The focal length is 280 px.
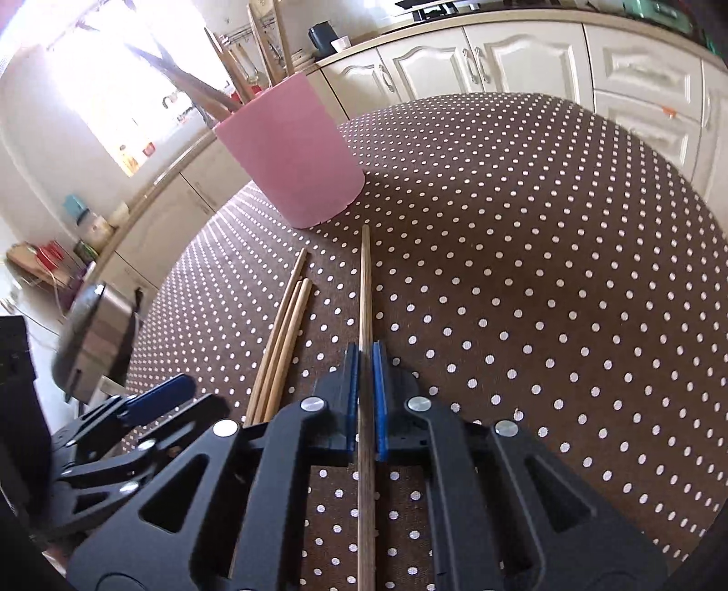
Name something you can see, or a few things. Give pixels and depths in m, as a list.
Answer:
- single chopstick (365, 282): 0.154 m

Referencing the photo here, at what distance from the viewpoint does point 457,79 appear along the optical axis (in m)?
0.80

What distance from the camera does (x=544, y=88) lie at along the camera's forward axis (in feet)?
1.99

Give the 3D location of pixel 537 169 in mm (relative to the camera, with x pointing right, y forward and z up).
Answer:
(115, 152, 75)

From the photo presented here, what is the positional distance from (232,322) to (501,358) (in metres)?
0.18

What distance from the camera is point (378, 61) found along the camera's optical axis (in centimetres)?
93.1

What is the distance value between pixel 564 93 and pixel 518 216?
2.913ft

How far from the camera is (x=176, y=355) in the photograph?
0.674 feet

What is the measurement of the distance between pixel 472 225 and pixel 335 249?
0.300 feet

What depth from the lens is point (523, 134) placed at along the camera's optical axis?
0.588 feet

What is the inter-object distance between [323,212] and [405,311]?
4.48 inches

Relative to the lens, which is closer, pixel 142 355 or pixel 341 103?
pixel 142 355

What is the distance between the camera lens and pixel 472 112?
230 mm

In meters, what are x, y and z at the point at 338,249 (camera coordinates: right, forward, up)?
(-0.018, 0.189, 0.021)

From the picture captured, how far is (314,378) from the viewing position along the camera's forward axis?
135 mm

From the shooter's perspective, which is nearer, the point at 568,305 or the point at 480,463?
the point at 480,463

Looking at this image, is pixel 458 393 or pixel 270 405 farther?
pixel 270 405

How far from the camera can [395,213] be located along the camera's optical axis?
7.27 inches
